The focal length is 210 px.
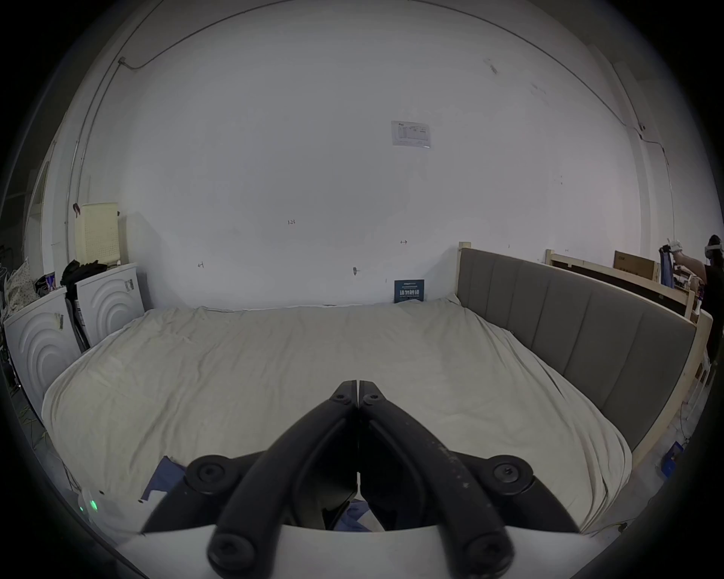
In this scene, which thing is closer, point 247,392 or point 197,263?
point 247,392

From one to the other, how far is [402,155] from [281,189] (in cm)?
68.9

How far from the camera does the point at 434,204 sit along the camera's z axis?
1.09 m

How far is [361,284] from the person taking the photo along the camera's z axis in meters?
1.19

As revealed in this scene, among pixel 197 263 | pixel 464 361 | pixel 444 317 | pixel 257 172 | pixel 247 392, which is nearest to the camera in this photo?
pixel 247 392

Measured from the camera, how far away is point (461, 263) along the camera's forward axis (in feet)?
3.54

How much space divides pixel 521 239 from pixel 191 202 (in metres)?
2.15

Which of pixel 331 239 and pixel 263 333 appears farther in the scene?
pixel 331 239

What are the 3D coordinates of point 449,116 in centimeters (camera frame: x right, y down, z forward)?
(52.7, -105.1, 94.1)

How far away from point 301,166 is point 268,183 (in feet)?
0.66

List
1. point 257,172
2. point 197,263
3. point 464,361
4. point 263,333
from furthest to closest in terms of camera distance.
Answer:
point 197,263 > point 257,172 > point 263,333 > point 464,361

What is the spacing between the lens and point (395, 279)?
1193mm

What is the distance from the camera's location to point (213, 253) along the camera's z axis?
3.546 feet

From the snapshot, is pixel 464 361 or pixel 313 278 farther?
pixel 313 278

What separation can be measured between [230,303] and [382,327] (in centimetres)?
95.1

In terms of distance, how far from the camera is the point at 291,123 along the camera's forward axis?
917mm

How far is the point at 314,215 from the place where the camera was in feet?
3.52

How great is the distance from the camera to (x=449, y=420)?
387mm

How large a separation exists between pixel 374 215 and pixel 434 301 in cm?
56.7

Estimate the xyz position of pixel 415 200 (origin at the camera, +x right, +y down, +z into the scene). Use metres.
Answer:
(0.289, -0.492, 1.084)

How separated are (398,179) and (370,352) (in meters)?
0.90

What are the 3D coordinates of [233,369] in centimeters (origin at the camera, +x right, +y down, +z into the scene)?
(-39.4, 24.2, 55.1)

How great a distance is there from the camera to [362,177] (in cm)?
103.7
